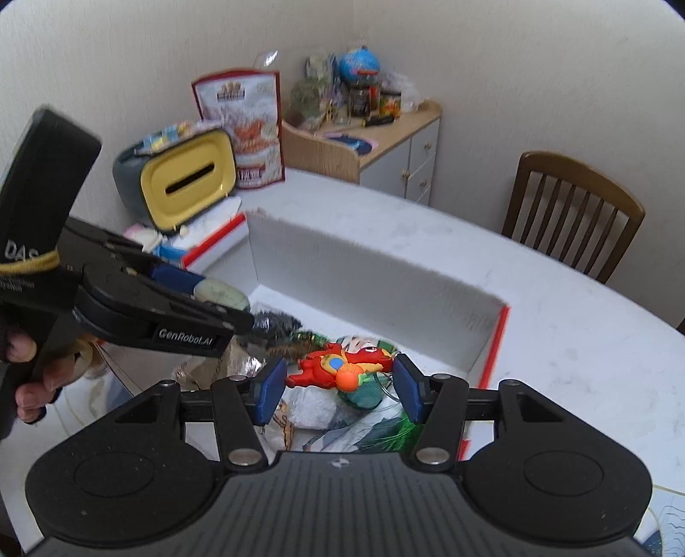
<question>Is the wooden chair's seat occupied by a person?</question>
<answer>No</answer>
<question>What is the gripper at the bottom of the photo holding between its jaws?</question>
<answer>A small red, yellow and blue toy</answer>
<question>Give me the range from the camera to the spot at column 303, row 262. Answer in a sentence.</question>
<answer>That's 330mm.</answer>
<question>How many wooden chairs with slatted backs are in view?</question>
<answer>One</answer>
